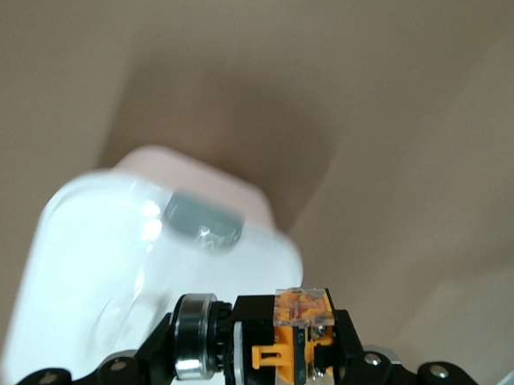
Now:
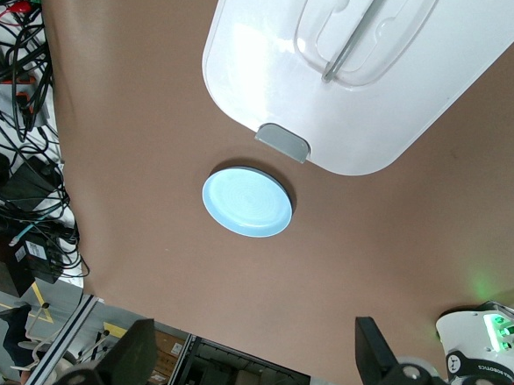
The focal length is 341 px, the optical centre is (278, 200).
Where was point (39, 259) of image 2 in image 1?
out of view
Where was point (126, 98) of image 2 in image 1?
out of view
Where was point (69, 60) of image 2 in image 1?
out of view
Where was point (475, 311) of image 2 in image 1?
out of view
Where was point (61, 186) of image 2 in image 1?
out of view
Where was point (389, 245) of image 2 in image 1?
out of view
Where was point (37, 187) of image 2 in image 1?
out of view
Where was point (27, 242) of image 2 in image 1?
out of view
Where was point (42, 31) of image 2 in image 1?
out of view
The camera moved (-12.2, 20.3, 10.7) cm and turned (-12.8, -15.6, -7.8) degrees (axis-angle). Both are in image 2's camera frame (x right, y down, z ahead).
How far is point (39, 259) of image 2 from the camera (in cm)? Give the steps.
Same point in image 1: out of view, so can't triangulate
Depth ~ 103.9 cm
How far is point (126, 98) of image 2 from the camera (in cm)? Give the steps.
Same point in image 1: out of view, so can't triangulate
Depth ~ 59.5 cm
